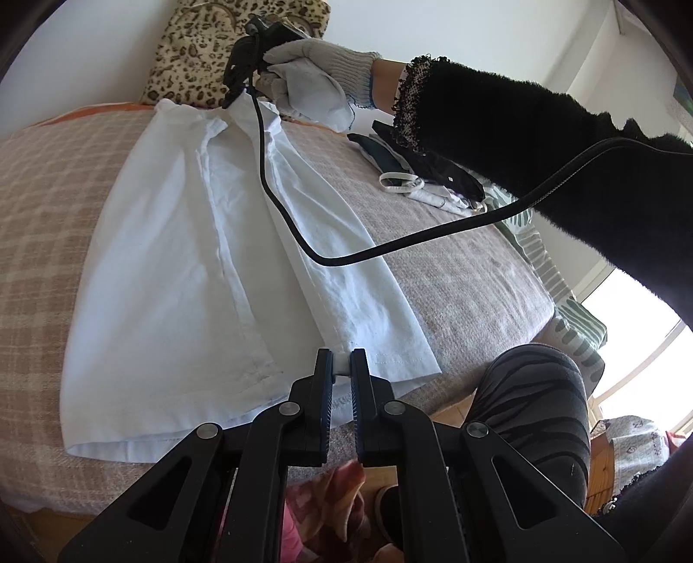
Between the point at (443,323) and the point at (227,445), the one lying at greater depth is the point at (443,323).
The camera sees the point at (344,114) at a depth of 0.22 meters.
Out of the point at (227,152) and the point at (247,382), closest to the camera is the point at (247,382).
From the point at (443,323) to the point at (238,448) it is 0.22 meters.
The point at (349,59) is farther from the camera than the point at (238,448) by 0.12 meters.
